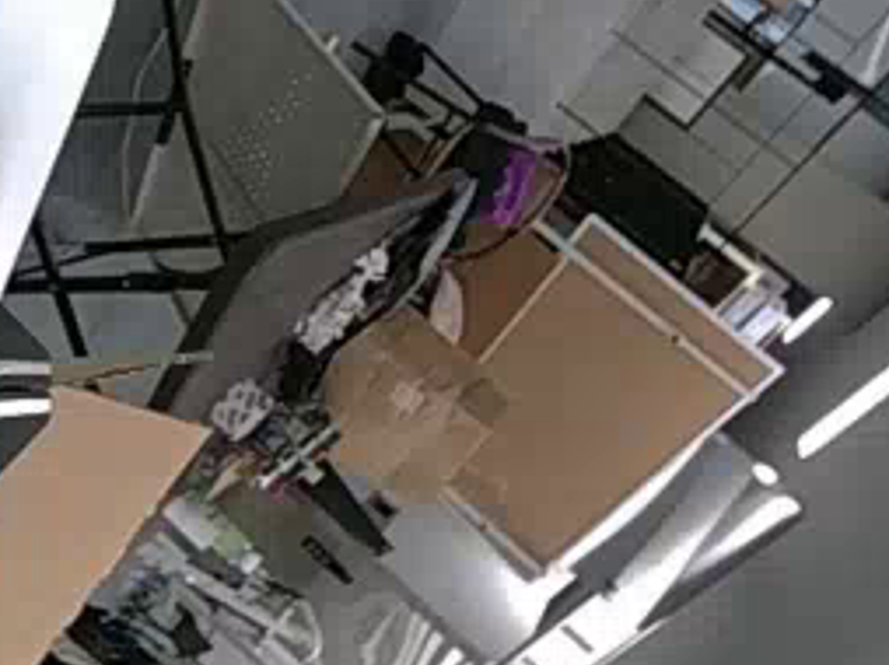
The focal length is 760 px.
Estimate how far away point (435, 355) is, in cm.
144.0
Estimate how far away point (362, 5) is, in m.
2.195
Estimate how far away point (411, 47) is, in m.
2.456
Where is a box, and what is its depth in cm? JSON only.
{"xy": [418, 404], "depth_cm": 142.4}
